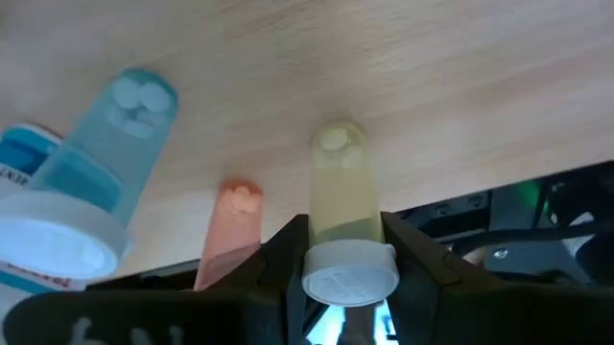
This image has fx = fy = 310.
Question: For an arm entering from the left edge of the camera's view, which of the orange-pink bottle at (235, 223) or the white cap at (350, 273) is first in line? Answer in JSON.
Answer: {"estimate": "the orange-pink bottle"}

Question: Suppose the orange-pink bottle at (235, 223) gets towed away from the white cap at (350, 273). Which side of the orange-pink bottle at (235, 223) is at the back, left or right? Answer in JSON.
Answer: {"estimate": "right"}

